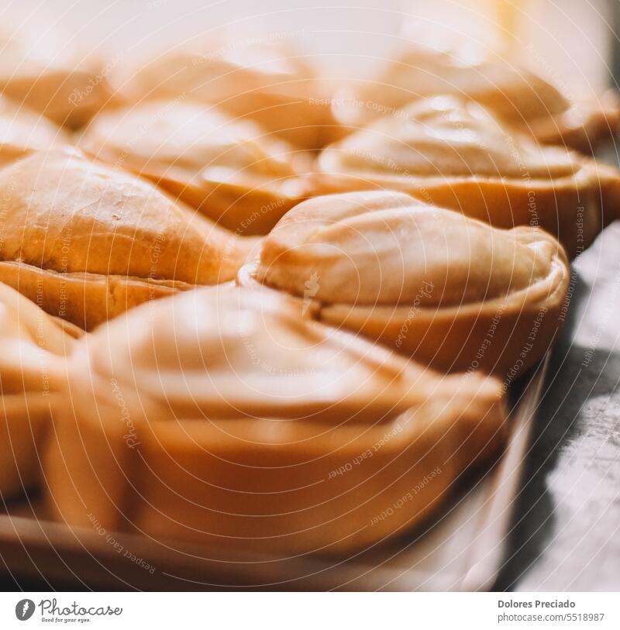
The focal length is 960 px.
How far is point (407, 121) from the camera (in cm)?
31.1
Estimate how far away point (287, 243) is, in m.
0.29
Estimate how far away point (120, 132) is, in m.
0.30
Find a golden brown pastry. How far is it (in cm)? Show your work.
Pixel: (259, 430)
Edge pixels: (54, 418), (501, 439)
Apparent span = sqrt((501 - 54)**2 + (439 - 418)**2) = 447 px
True span ~ 13.5 cm
Distance from the camera = focal length * true span / apparent span = 960 * 13.5 / 447 = 29.0 cm
